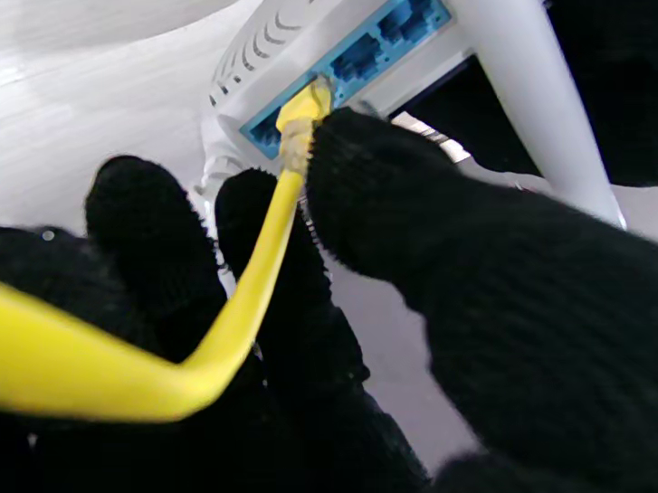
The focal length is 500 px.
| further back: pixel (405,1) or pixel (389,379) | pixel (389,379) |
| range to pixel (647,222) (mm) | 757 |
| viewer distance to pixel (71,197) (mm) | 308 |
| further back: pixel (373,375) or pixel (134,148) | pixel (373,375) |
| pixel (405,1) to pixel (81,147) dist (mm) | 197 |
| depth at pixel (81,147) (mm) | 253 |
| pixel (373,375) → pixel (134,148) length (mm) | 338 |
